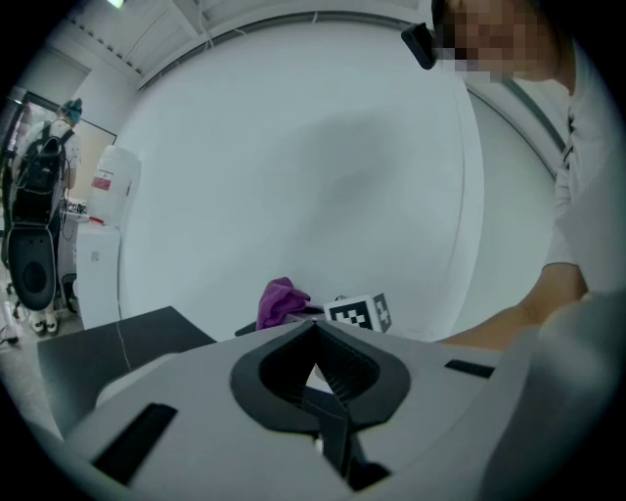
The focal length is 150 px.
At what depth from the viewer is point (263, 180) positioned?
18.31 inches

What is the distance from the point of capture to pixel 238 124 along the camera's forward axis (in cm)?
44.6

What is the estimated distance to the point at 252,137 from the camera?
17.73 inches

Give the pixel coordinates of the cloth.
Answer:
(280, 299)

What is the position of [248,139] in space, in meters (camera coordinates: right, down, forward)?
(-0.244, -0.419, 0.452)

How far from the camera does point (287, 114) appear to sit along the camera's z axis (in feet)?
1.423

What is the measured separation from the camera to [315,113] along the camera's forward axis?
42.4 cm

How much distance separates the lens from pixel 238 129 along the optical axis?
0.448 metres

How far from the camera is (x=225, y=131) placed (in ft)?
1.490

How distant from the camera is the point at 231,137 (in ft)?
1.489
